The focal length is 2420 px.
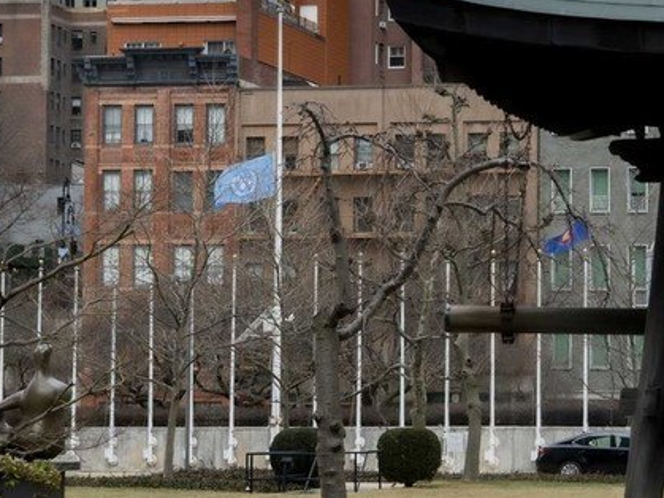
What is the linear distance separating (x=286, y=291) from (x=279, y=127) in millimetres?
5059

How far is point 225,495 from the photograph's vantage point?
49174 millimetres

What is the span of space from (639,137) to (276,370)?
177 feet

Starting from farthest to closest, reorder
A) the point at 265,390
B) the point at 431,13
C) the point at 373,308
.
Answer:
the point at 265,390 > the point at 373,308 > the point at 431,13

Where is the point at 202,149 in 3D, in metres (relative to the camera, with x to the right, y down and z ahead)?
(-4.00, -3.05, 74.54)

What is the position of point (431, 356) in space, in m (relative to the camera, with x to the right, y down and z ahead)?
(3.15, 3.37, 76.13)

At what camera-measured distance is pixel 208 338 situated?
66468 millimetres

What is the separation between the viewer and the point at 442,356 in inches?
3012

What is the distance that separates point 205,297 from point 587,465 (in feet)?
37.7

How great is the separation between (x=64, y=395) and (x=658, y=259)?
738 inches

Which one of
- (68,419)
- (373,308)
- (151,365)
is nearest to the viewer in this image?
(373,308)

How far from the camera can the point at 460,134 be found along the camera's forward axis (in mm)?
77085

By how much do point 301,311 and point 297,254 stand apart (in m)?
2.73

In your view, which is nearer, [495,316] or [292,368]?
[495,316]

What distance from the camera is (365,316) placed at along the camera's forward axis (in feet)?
84.0

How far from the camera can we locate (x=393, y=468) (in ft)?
174

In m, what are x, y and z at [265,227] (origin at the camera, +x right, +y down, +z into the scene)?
(-1.89, -0.61, 68.79)

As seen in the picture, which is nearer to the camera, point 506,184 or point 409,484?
point 506,184

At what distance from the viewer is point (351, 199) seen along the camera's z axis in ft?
258

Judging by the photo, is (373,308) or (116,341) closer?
(373,308)

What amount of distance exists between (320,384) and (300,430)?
29.5 metres

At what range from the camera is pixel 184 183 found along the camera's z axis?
7538 cm

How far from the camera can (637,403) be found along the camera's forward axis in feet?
57.0
